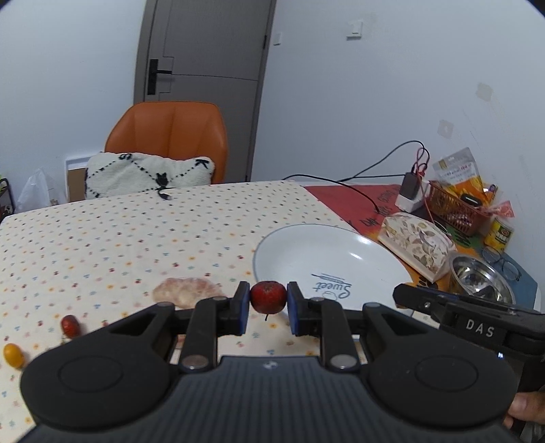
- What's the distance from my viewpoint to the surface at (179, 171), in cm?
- Roughly 80.3cm.
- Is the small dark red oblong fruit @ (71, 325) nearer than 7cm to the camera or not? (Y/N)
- N.
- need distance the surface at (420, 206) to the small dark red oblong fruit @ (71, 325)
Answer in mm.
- Roughly 825mm.
